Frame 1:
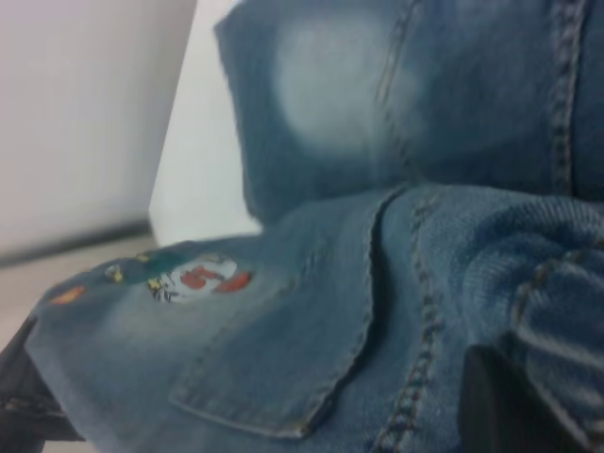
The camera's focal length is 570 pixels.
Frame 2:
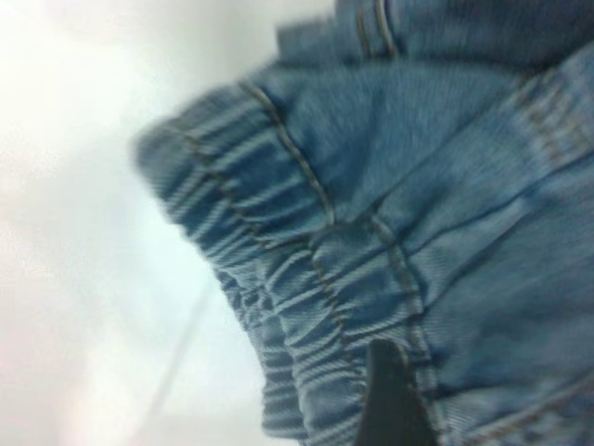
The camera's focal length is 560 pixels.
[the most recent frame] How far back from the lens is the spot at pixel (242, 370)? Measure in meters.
The camera is 0.285 m from the spot at pixel (242, 370).
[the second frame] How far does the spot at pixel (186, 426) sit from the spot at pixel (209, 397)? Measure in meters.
~0.026 m
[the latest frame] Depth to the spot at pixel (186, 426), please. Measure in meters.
The camera is 0.308 m from the spot at pixel (186, 426).
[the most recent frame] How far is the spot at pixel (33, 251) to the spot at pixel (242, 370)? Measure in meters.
Best guess: 0.126 m.
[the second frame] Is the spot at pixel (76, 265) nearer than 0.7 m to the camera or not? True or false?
true
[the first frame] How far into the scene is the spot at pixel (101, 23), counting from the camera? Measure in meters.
About 0.624 m from the camera.
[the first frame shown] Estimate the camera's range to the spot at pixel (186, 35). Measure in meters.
The depth is 0.684 m.
